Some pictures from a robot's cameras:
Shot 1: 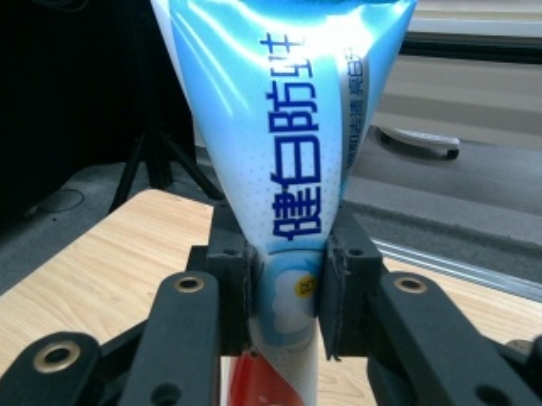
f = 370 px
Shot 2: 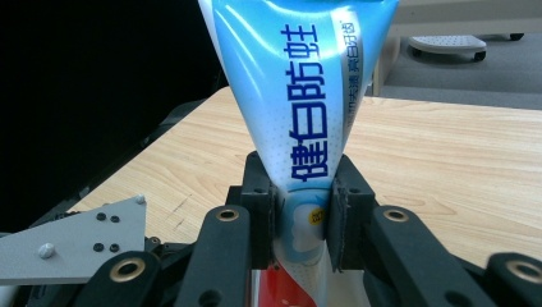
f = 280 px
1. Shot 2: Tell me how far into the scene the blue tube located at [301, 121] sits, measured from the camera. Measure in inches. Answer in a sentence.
Relative to the camera, the blue tube located at [301, 121] sits at a depth of 2.9 inches.
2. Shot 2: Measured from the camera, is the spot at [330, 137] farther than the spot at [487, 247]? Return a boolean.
False
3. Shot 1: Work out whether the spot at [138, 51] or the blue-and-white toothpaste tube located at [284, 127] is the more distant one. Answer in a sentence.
Of the spot at [138, 51] and the blue-and-white toothpaste tube located at [284, 127], the more distant from the viewpoint is the spot at [138, 51].
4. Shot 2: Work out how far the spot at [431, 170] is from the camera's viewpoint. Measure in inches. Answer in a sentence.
Looking through the camera, the spot at [431, 170] is about 11.4 inches away.
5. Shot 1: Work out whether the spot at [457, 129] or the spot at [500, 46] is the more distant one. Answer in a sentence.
Of the spot at [457, 129] and the spot at [500, 46], the one farther from the camera is the spot at [457, 129].
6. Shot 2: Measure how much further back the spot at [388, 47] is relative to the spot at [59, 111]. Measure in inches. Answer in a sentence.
The range offset of the spot at [388, 47] beyond the spot at [59, 111] is 21.7 inches.
